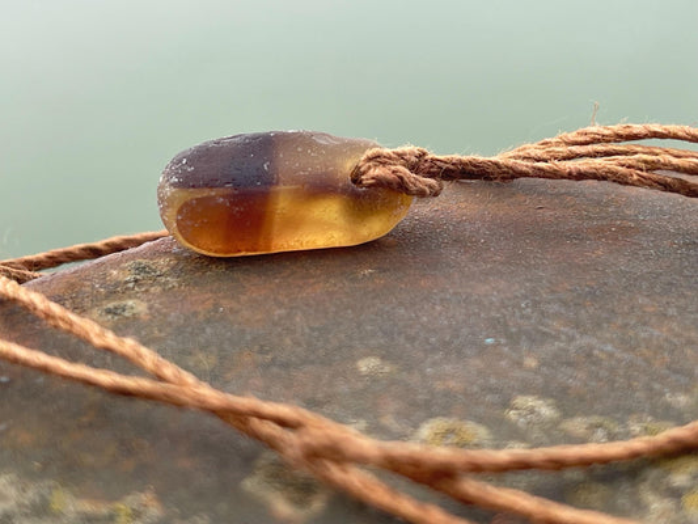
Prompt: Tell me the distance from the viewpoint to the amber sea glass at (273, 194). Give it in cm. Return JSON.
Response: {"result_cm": 10.4}

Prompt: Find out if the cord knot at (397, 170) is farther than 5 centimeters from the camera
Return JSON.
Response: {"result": true}

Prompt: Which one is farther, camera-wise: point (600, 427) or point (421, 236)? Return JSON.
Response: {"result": "point (421, 236)"}

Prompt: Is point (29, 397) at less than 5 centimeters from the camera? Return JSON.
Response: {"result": false}

